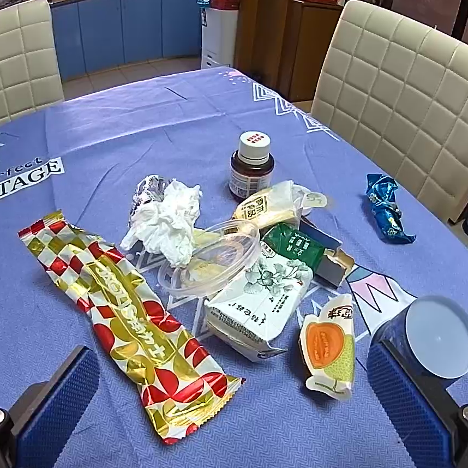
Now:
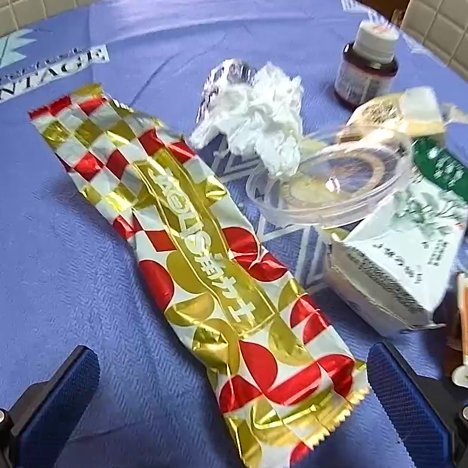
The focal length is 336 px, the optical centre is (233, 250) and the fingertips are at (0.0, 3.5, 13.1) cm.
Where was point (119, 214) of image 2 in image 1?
[80, 296]
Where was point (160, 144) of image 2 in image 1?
[101, 252]
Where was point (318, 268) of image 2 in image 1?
[206, 321]
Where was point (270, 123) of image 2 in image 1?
[172, 228]
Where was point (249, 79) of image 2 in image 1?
[162, 191]
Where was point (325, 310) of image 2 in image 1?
[209, 346]
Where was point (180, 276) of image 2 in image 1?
[118, 332]
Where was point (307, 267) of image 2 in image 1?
[201, 322]
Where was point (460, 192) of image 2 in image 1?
[305, 259]
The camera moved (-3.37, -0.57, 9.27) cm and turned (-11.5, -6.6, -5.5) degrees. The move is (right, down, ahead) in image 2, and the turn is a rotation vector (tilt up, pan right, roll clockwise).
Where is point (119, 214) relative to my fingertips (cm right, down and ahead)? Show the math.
In image 1: (80, 296)
Lens distortion: too large to triangulate
Depth ≈ 14.3 cm
Right of the camera ≈ -5.1 cm
Down from the camera ≈ -1.6 cm
Offset = (right, down, depth) − fingertips = (-5.1, -1.6, 14.3) − (0.0, 3.5, 13.1) = (-5.1, -5.1, 1.2) cm
Is that point where the fingertips would close? no
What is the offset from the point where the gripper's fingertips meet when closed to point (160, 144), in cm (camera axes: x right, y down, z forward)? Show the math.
In image 1: (101, 252)
Lens distortion: too large to triangulate
Depth ≈ 14.7 cm
Right of the camera ≈ -3.4 cm
Down from the camera ≈ -4.9 cm
Offset = (right, down, depth) − fingertips = (-3.4, -4.9, 14.7) − (0.0, 3.5, 13.1) = (-3.4, -8.4, 1.6) cm
Is that point where the fingertips would close? no
